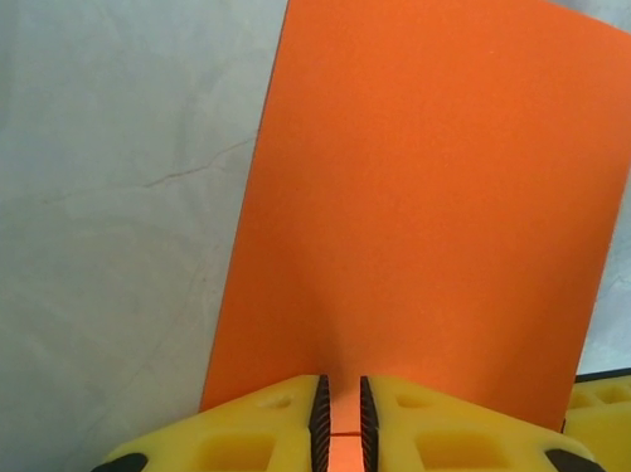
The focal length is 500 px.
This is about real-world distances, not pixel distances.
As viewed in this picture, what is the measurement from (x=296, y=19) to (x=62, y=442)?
6.5 centimetres

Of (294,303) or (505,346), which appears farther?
(505,346)

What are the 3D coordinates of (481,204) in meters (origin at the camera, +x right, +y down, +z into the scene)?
(0.036, -0.007, 0.106)

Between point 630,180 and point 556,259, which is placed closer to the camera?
point 556,259

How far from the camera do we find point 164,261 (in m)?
0.068

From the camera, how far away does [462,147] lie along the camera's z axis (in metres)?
0.098

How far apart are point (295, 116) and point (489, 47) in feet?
0.155

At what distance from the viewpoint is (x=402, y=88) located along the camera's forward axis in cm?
8.6

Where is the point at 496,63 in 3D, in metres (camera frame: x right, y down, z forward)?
(0.037, -0.035, 0.097)

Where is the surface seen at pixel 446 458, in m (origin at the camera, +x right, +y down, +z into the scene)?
(0.019, 0.031, 0.070)

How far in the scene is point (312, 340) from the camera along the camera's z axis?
8.8cm

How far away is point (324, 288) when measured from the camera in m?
0.087

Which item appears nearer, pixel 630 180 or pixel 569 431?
pixel 569 431

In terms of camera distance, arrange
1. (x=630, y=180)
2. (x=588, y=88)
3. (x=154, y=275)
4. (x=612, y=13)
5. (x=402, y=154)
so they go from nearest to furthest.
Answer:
(x=154, y=275)
(x=402, y=154)
(x=588, y=88)
(x=612, y=13)
(x=630, y=180)

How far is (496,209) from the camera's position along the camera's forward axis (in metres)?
0.108

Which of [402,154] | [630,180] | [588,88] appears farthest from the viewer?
[630,180]

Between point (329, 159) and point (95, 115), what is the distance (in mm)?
36

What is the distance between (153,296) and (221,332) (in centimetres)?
1.3

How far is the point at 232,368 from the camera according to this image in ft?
0.261

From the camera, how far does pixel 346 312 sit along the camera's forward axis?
0.091 m

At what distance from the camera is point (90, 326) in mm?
64

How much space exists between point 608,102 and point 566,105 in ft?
0.048
